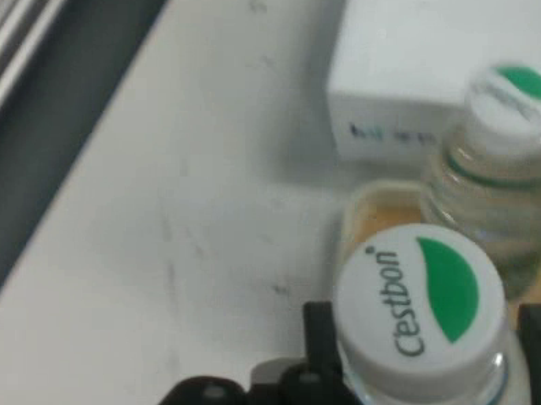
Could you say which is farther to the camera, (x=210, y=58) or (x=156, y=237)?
(x=210, y=58)

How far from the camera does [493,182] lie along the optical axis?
304 mm

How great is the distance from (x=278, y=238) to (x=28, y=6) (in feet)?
1.065

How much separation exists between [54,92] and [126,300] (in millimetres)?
258

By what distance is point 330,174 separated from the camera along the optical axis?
48.3cm

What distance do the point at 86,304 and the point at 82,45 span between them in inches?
11.26

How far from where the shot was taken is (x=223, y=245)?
1.562 feet

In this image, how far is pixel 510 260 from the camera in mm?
354

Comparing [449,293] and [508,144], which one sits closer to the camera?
[449,293]

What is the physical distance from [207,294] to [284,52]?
165 millimetres

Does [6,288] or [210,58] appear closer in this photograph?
[6,288]

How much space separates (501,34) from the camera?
50.1cm

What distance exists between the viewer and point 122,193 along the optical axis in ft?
1.648

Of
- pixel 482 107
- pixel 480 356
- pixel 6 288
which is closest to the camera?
pixel 480 356

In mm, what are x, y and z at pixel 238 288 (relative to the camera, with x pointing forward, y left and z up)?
(464, 18, -48)

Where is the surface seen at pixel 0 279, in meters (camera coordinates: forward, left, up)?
(0.574, 0.184, -0.053)

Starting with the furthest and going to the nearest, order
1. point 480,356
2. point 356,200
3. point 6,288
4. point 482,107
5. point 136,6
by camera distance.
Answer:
point 136,6 > point 6,288 > point 356,200 > point 482,107 > point 480,356

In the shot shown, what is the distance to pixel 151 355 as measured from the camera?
45.7 cm

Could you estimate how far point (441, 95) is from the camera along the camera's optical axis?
492mm

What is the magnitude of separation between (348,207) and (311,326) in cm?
29.3

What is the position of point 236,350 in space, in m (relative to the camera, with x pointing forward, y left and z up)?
(0.449, 0.018, -0.081)

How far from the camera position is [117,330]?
46.7cm

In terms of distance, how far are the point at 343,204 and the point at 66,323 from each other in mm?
171
